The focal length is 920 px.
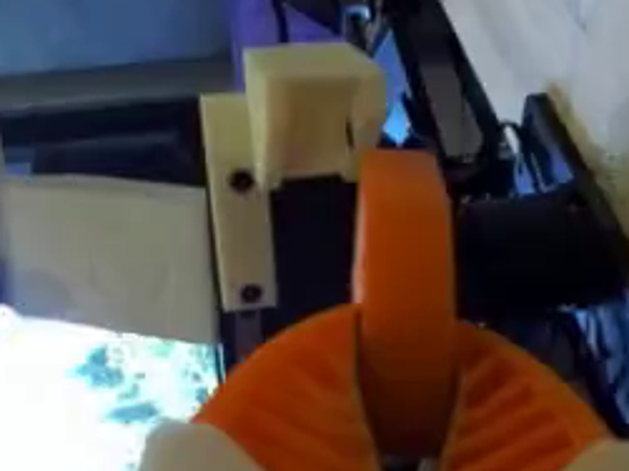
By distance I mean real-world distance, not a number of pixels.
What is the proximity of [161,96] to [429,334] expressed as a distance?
3.758 m

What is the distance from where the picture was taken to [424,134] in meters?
0.864

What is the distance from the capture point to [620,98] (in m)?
0.434

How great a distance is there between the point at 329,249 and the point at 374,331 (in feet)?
0.415

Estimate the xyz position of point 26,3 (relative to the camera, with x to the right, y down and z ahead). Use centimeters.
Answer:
(-104.5, -84.4, 353.6)

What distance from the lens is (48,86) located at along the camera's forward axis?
12.472ft

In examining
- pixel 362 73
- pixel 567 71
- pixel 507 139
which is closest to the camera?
pixel 362 73

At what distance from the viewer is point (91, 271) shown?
1.150ft

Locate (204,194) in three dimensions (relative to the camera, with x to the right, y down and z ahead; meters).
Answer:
(-0.038, -0.014, 0.330)

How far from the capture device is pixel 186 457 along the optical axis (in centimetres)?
14.7

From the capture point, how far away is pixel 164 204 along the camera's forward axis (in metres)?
0.336

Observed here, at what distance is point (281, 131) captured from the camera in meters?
0.266

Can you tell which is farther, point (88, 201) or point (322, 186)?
point (88, 201)

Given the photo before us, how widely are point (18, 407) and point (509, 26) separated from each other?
2.768m

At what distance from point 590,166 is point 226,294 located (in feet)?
0.820

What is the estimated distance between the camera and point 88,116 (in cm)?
386.3

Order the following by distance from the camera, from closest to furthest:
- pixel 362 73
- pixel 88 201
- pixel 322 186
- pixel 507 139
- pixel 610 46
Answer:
pixel 362 73
pixel 322 186
pixel 88 201
pixel 610 46
pixel 507 139

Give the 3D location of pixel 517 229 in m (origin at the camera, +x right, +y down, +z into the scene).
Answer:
(0.103, -0.003, 0.459)

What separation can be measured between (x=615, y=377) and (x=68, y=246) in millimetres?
273

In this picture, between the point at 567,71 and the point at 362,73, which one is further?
the point at 567,71

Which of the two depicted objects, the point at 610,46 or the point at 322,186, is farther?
the point at 610,46

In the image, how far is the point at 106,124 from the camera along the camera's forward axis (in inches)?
152.88

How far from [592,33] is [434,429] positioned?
340mm
